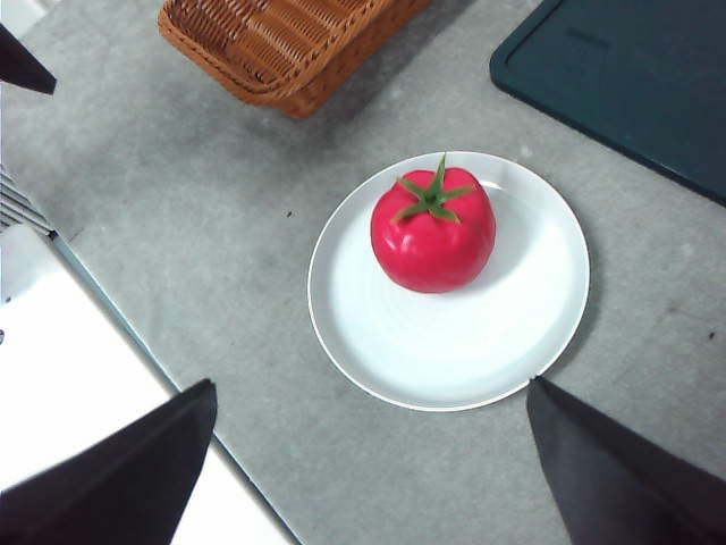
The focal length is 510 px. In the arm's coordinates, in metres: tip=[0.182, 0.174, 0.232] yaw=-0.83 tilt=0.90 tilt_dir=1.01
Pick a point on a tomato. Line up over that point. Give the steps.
Tomato: at (432, 221)
Going straight down, the gripper lands at: (481, 482)
Gap right in the picture ~ -0.007 m
Gap up in the picture ~ 0.132 m
Picture right, in the arm's axes = (cos(yaw), sin(yaw)) = (cos(-0.83), sin(-0.83)) = (0.675, -0.738)
Picture up, in the arm's axes = (-sin(yaw), cos(yaw)) = (0.738, 0.675)
Move = gap right * picture right + gap up * picture up = -0.007 * (0.675, -0.738) + 0.132 * (0.738, 0.675) = (0.093, 0.094) m
Goal = tip + move = (0.182, 0.174) + (0.093, 0.094) = (0.275, 0.268) m
Distance to move = sqrt(0.093**2 + 0.094**2) = 0.132 m
Lined up before moving (within 0.02 m)? 0.132 >= 0.02, so no
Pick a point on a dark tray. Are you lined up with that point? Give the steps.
Dark tray: at (629, 70)
Going straight down, the gripper lands at: (481, 482)
Gap right in the picture ~ 0.133 m
Gap up in the picture ~ 0.274 m
Picture right, in the arm's axes = (cos(yaw), sin(yaw)) = (cos(-0.83), sin(-0.83)) = (0.675, -0.738)
Picture up, in the arm's axes = (-sin(yaw), cos(yaw)) = (0.738, 0.675)
Move = gap right * picture right + gap up * picture up = 0.133 * (0.675, -0.738) + 0.274 * (0.738, 0.675) = (0.292, 0.087) m
Goal = tip + move = (0.182, 0.174) + (0.292, 0.087) = (0.474, 0.261) m
Distance to move = sqrt(0.292**2 + 0.087**2) = 0.305 m
Lined up (within 0.02 m)? 0.305 >= 0.02, so no
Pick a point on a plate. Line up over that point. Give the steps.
Plate: at (459, 349)
Going straight down, the gripper lands at: (481, 482)
Gap right in the picture ~ -0.006 m
Gap up in the picture ~ 0.079 m
Picture right, in the arm's axes = (cos(yaw), sin(yaw)) = (cos(-0.83), sin(-0.83)) = (0.675, -0.738)
Picture up, in the arm's axes = (-sin(yaw), cos(yaw)) = (0.738, 0.675)
Move = gap right * picture right + gap up * picture up = -0.006 * (0.675, -0.738) + 0.079 * (0.738, 0.675) = (0.054, 0.058) m
Goal = tip + move = (0.182, 0.174) + (0.054, 0.058) = (0.236, 0.232) m
Distance to move = sqrt(0.054**2 + 0.058**2) = 0.079 m
Lined up before moving (within 0.02 m)? 0.079 >= 0.02, so no
